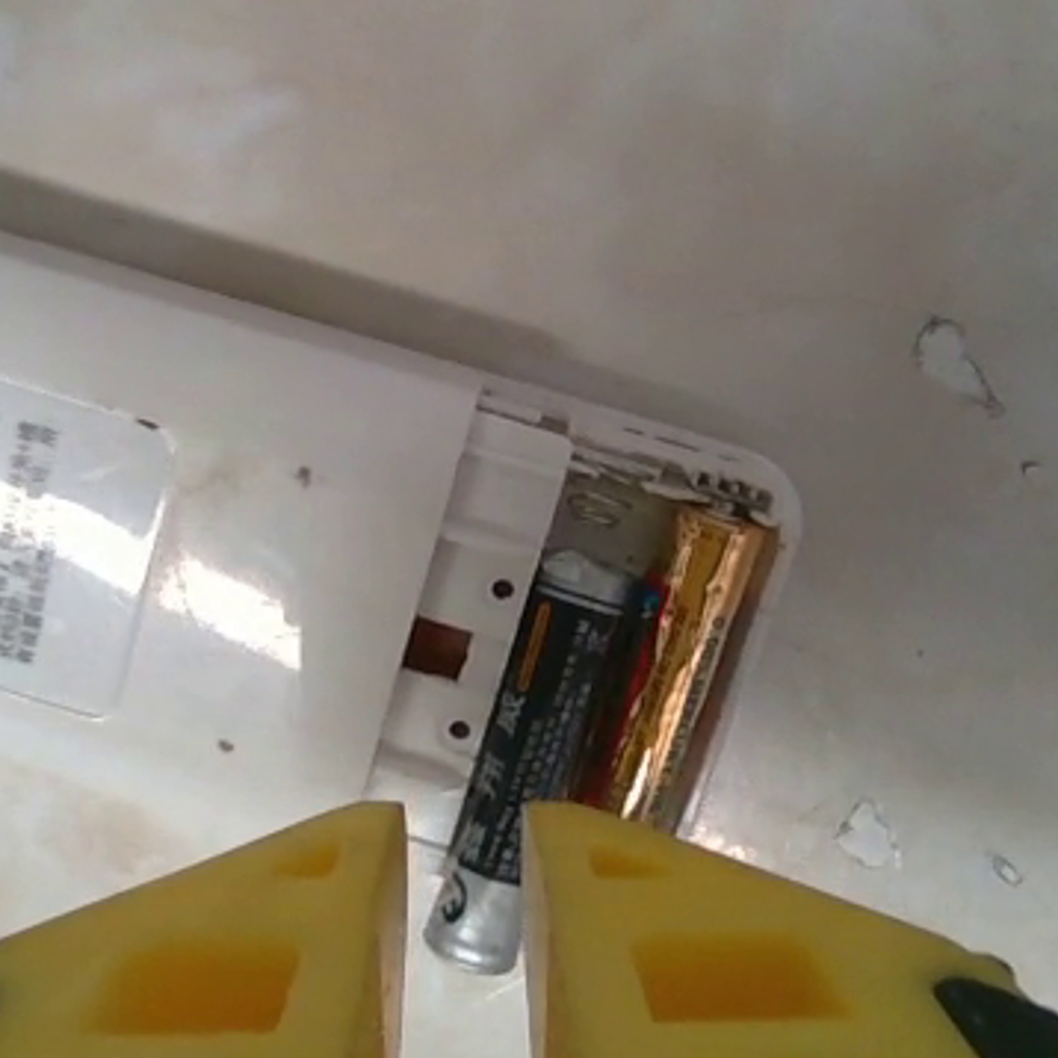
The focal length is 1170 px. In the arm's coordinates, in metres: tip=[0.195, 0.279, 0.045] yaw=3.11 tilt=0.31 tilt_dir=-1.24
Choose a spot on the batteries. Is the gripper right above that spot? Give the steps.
Batteries: pixel (557, 681)
Going straight down, the gripper lands at: (490, 737)
Error right in the picture ≈ 0.006 m
Error up in the picture ≈ 0.006 m
Picture right, in the arm's axes = (cos(yaw), sin(yaw)) = (cos(3.11), sin(3.11)) = (-1.000, 0.032)
Picture up, in the arm's axes = (-sin(yaw), cos(yaw)) = (-0.032, -1.000)
Move = error right × picture right + error up × picture up = 0.006 × (-1.000, 0.032) + 0.006 × (-0.032, -1.000) = (-0.006, -0.006) m
Goal = tip + move = (0.195, 0.279) + (-0.006, -0.006) = (0.189, 0.273) m
Distance to move = √((-0.006)² + (-0.006)²) = 0.008 m
Lined up (within 0.02 m)? 0.008 < 0.02, so yes
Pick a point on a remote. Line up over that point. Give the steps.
Remote: pixel (48, 500)
Going straight down, the gripper lands at: (490, 737)
Error right in the picture ≈ -0.044 m
Error up in the picture ≈ 0.024 m
Picture right, in the arm's axes = (cos(yaw), sin(yaw)) = (cos(3.11), sin(3.11)) = (-1.000, 0.032)
Picture up, in the arm's axes = (-sin(yaw), cos(yaw)) = (-0.032, -1.000)
Move = error right × picture right + error up × picture up = -0.044 × (-1.000, 0.032) + 0.024 × (-0.032, -1.000) = (0.043, -0.025) m
Goal = tip + move = (0.195, 0.279) + (0.043, -0.025) = (0.238, 0.254) m
Distance to move = √(0.043² + (-0.025)²) = 0.050 m
Lined up already (within 0.02 m)? 0.050 ≥ 0.02, so no
